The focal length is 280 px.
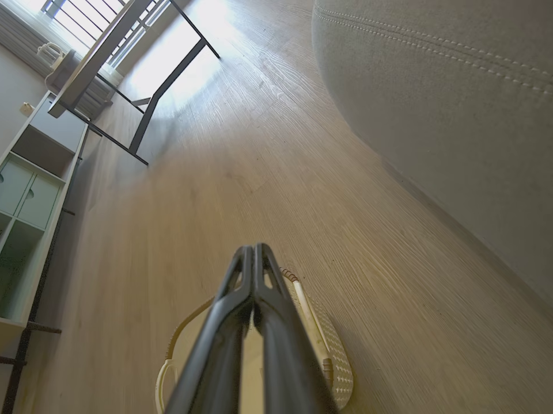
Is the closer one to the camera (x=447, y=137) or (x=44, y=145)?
(x=447, y=137)

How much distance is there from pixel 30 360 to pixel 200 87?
1572 mm

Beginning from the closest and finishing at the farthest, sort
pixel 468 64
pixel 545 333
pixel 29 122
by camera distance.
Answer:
pixel 468 64 → pixel 545 333 → pixel 29 122

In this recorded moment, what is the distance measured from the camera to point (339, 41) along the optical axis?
0.334 m

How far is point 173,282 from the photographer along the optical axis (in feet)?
2.764

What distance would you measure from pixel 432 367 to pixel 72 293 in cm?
145.2

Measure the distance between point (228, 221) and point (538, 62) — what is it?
2.386 ft

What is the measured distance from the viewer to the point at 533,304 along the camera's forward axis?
382 mm

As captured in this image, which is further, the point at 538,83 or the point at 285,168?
the point at 285,168

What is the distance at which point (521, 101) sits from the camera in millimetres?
172

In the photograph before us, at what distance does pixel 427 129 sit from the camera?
0.259 m

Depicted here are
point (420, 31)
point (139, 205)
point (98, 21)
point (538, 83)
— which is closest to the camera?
point (538, 83)

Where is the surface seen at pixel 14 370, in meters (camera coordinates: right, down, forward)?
(-1.230, 0.774, 1.196)

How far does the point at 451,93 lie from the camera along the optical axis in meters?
0.215

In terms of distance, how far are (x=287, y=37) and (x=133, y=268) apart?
1.095m

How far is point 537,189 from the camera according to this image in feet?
0.605

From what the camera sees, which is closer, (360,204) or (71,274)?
(360,204)

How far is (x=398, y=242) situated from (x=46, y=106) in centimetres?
243.4

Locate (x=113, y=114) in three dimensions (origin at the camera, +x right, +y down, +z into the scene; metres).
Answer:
(-1.487, -0.855, 2.469)

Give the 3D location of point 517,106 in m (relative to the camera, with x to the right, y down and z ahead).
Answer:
(0.142, -0.059, 0.175)

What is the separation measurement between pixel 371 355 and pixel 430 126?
368 mm

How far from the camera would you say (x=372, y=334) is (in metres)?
0.472

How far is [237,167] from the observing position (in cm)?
93.1
